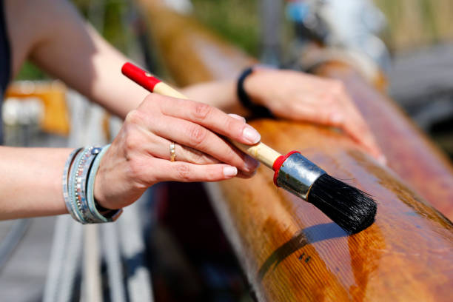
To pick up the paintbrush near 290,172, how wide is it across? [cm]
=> 2.9 cm
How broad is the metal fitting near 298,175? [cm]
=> 3.8 cm
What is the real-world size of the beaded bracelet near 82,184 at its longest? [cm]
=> 7.0 cm
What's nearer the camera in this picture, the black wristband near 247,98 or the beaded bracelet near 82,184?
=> The beaded bracelet
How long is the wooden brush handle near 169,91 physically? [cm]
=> 16.2 cm
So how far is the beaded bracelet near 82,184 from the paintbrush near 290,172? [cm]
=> 19.9 cm
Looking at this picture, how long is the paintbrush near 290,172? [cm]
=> 24.3 cm
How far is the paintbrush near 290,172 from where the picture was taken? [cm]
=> 60.2 cm
